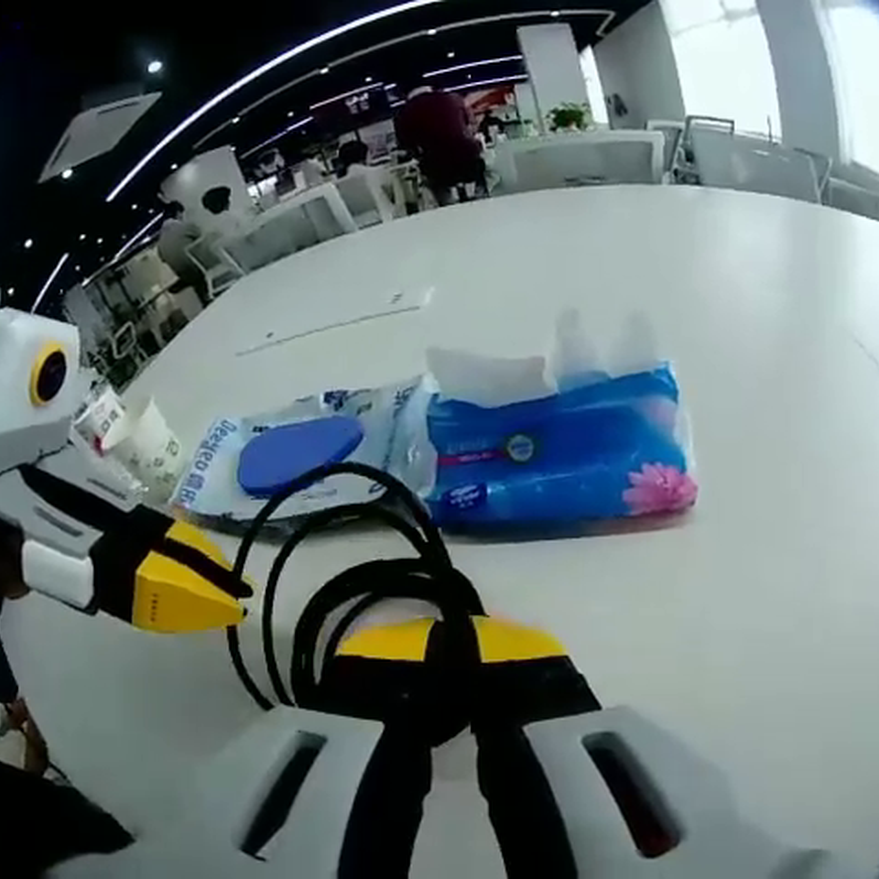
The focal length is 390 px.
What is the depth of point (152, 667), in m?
0.188
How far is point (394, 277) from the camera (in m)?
0.530
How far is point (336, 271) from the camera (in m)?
0.661
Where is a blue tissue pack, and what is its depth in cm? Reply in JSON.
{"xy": [585, 453], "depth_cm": 18.4}
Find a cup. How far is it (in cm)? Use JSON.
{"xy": [141, 440], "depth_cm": 26.1}
